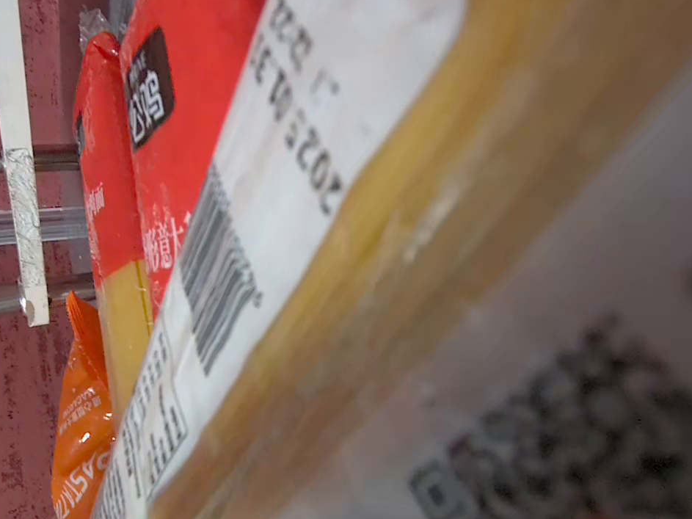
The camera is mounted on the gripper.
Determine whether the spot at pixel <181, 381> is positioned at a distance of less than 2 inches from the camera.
no

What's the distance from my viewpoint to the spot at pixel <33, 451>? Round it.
23 inches

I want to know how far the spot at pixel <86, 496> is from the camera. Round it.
12 inches

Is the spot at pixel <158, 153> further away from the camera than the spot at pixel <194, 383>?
yes

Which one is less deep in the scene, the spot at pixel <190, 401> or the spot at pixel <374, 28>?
the spot at pixel <374, 28>

